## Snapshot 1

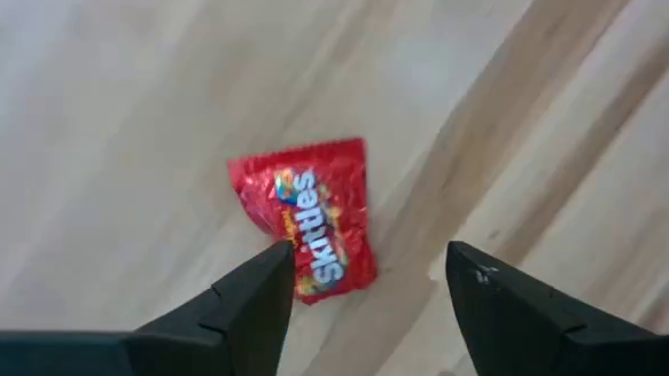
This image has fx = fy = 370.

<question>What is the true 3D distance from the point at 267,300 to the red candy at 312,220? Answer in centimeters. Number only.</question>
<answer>10.8</answer>
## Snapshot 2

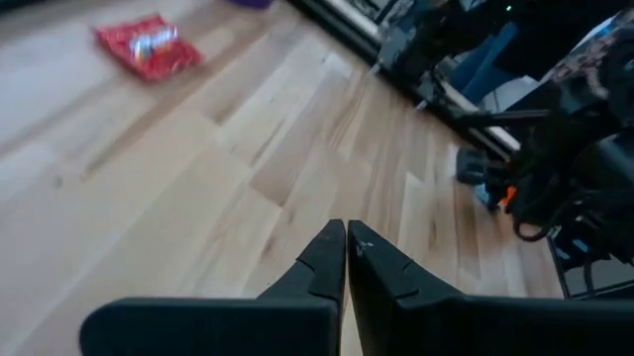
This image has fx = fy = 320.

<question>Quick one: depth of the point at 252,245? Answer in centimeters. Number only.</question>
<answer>26.1</answer>
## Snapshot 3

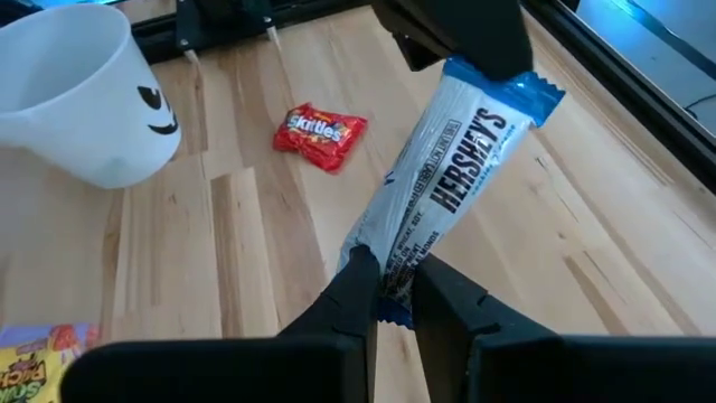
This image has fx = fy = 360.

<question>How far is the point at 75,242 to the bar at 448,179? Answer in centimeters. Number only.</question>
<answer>37.8</answer>
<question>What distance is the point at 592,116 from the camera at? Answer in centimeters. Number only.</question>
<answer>34.7</answer>
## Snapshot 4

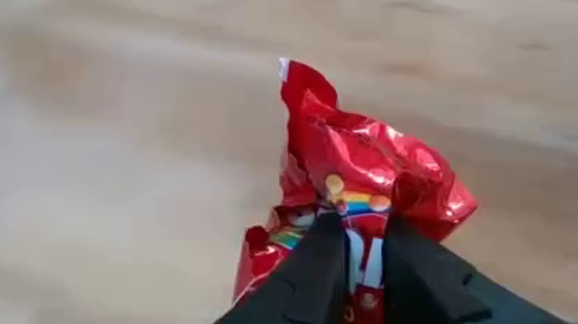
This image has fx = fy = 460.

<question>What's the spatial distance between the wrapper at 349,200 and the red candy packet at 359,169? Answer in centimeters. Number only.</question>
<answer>0.7</answer>
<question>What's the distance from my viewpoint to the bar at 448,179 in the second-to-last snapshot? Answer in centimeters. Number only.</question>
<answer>9.7</answer>
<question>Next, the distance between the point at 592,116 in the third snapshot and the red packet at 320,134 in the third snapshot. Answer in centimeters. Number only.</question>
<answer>26.3</answer>
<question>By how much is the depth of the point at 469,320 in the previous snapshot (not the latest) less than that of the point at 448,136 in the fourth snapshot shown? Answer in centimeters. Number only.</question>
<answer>9.0</answer>
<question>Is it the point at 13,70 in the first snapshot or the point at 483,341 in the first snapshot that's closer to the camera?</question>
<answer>point at 483,341 in the first snapshot</answer>
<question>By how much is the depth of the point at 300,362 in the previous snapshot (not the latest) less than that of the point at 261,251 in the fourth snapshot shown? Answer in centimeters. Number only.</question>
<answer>7.5</answer>
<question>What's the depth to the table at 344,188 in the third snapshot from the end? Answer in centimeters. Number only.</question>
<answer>35.8</answer>
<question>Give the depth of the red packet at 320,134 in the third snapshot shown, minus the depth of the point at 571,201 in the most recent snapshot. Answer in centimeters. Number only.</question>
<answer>20.8</answer>
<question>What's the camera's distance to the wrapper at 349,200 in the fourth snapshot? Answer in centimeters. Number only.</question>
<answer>9.8</answer>
